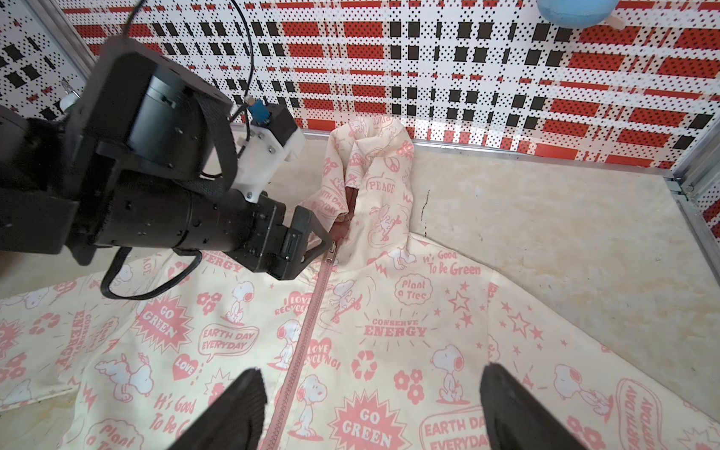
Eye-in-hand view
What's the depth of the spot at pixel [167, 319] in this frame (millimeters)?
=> 356
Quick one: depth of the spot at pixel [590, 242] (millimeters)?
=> 380
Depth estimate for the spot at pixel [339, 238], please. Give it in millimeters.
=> 410
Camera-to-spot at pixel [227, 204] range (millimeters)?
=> 252
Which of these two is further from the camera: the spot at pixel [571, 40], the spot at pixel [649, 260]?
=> spot at pixel [571, 40]
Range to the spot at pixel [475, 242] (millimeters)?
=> 400
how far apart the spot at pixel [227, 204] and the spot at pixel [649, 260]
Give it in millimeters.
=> 501
